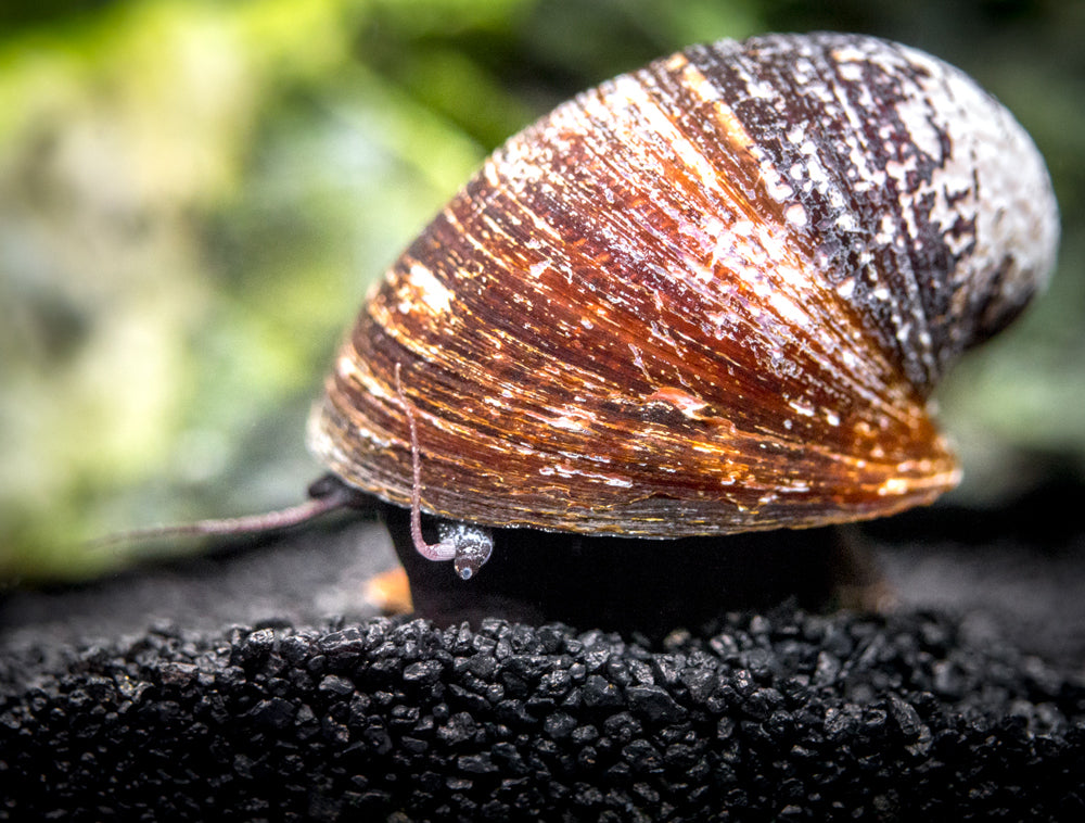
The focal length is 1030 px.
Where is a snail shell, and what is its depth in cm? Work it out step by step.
Position in the image: (700, 300)
Edges: (315, 452), (1042, 164)
Size in pixels = sqrt((1042 - 315)^2 + (452 - 164)^2) = 782 px
True size ≈ 2.4 cm
Distance from the camera = focal length * true size / size in pixels = 1030 * 2.4 / 782 = 3.2 cm
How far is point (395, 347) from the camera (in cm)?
3.2
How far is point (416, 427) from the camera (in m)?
0.03
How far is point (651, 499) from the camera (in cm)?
3.0
